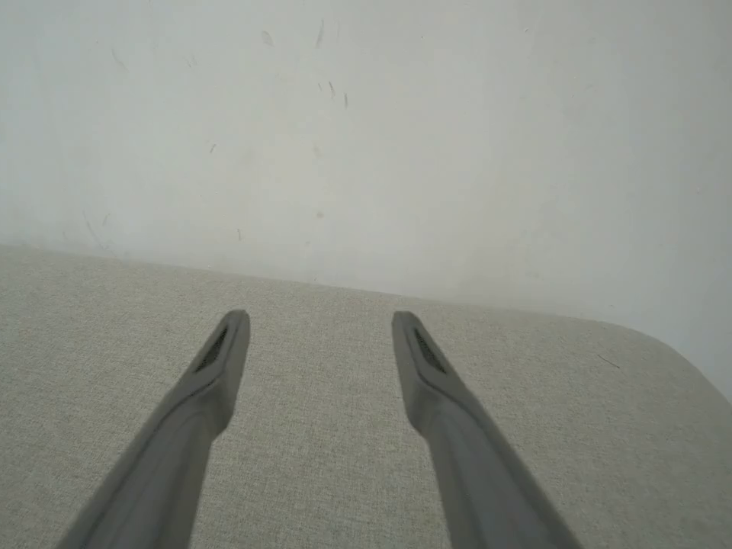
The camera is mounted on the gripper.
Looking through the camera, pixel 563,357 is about 39.2 centimetres away.
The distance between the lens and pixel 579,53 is 42.4 centimetres.
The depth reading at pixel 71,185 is 54.5 centimetres.
